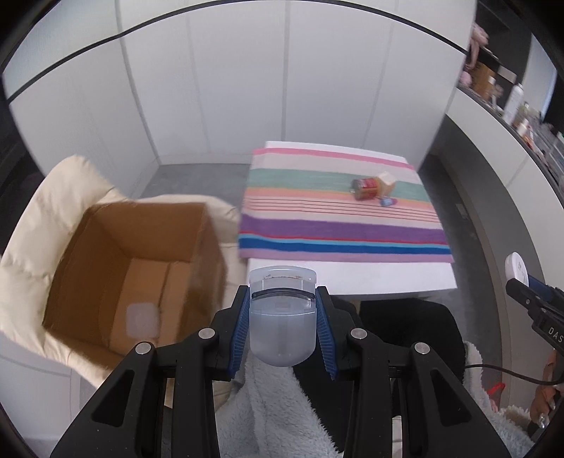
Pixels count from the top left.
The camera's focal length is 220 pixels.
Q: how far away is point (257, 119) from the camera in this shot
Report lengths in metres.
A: 1.05
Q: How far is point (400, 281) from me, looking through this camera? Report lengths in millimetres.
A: 444
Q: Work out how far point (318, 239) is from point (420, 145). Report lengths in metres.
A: 1.09
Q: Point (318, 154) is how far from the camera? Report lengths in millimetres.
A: 681
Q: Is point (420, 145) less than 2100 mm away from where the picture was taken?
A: Yes
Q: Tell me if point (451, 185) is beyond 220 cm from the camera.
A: No
